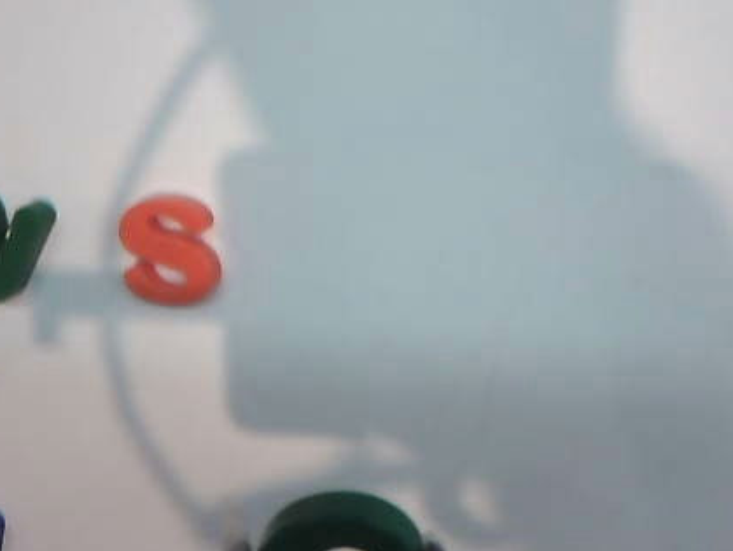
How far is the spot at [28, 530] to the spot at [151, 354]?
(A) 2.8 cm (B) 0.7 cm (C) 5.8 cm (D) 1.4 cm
(C) 5.8 cm
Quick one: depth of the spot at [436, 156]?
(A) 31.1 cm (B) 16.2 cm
(B) 16.2 cm
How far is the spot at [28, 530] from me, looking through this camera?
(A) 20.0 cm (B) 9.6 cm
(A) 20.0 cm
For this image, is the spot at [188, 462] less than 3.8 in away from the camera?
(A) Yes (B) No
(B) No
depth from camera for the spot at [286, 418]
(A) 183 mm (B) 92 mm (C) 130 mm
(A) 183 mm
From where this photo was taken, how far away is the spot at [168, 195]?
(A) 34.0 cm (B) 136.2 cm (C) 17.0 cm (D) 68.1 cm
(C) 17.0 cm
